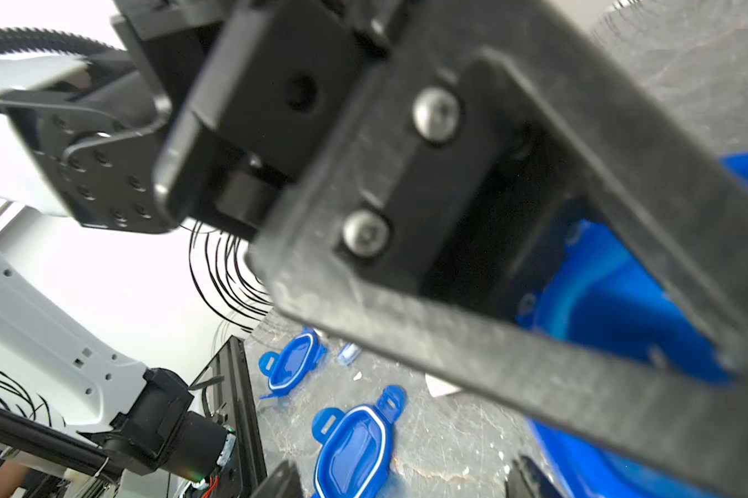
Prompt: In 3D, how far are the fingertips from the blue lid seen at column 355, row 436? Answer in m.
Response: roughly 0.261 m

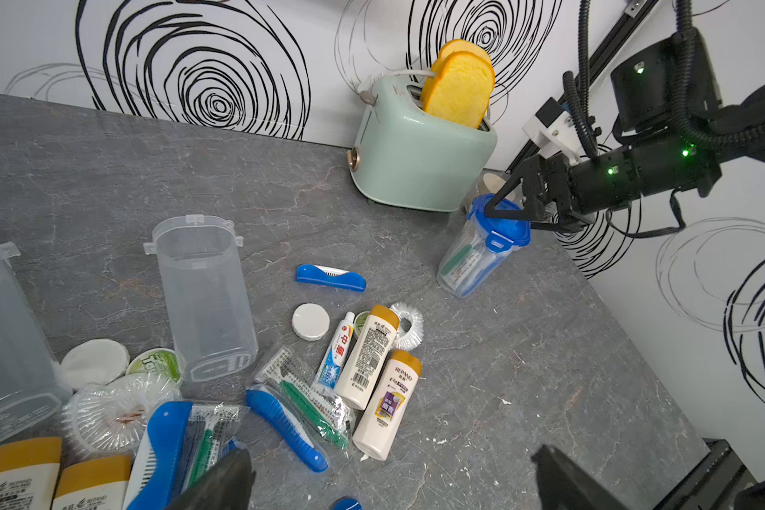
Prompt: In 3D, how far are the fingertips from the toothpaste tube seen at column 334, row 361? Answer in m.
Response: roughly 0.281 m

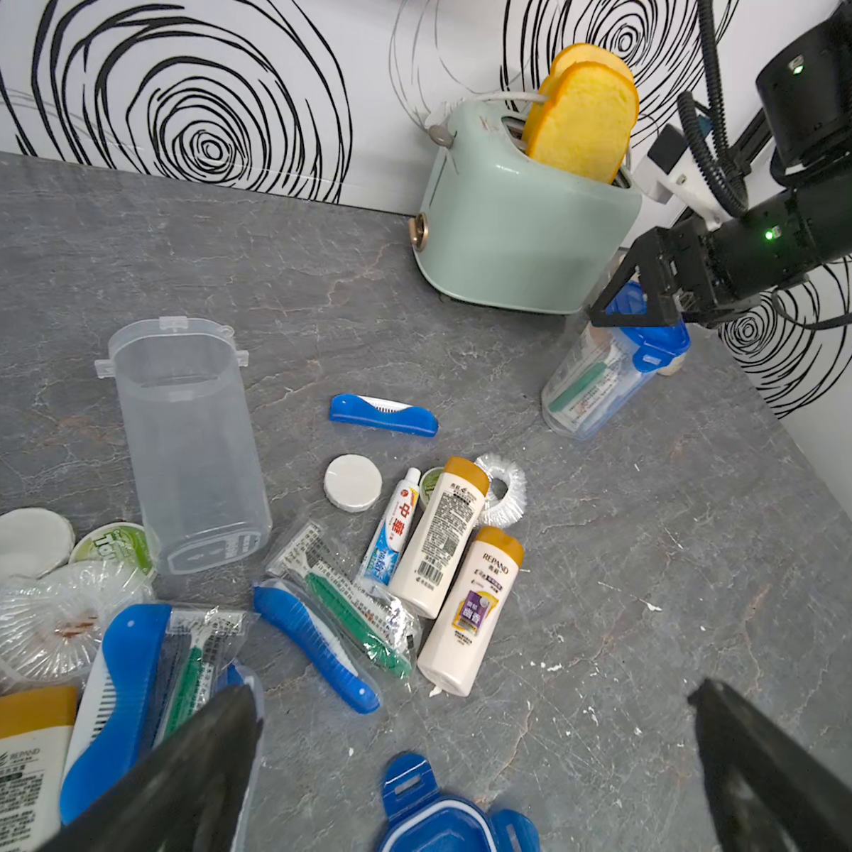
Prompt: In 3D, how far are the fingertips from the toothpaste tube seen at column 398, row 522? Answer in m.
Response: roughly 0.281 m

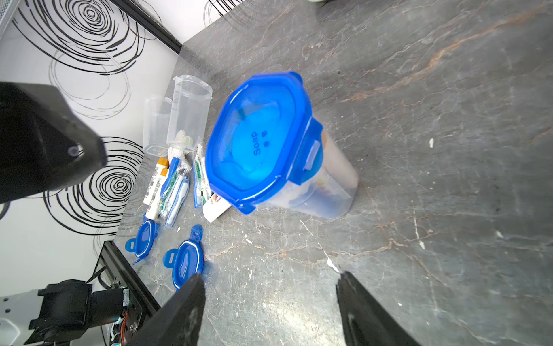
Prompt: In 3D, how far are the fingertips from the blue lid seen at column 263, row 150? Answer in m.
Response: roughly 0.065 m

